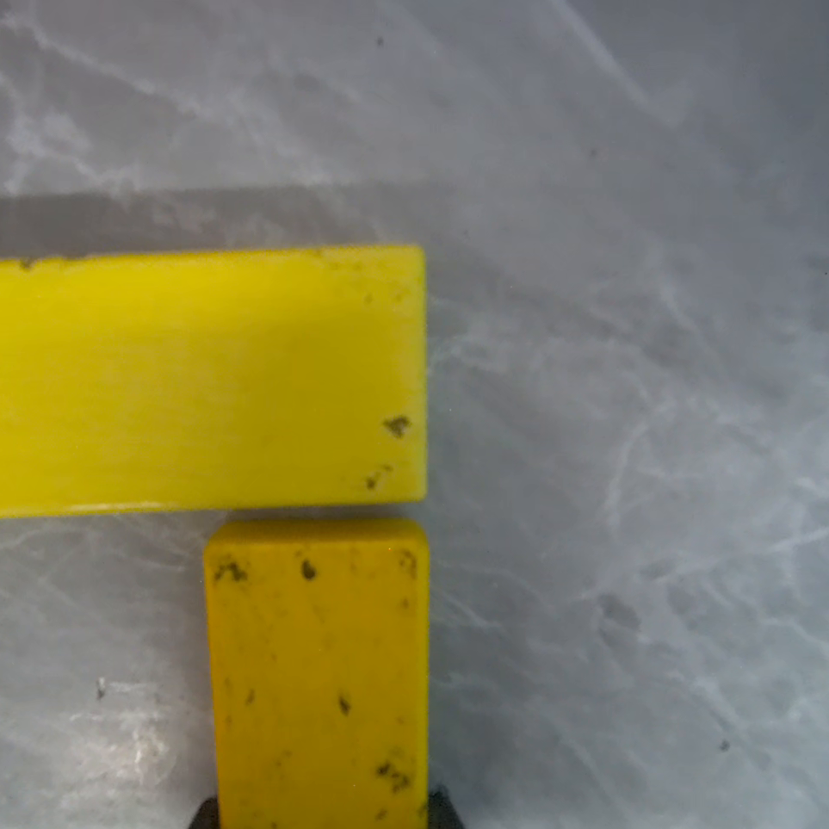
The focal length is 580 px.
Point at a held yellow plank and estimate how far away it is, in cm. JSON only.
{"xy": [315, 675], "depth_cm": 7.9}
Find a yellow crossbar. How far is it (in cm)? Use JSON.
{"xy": [58, 388], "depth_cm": 7.4}
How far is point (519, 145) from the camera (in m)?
0.08
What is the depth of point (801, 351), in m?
0.09
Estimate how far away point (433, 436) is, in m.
0.09
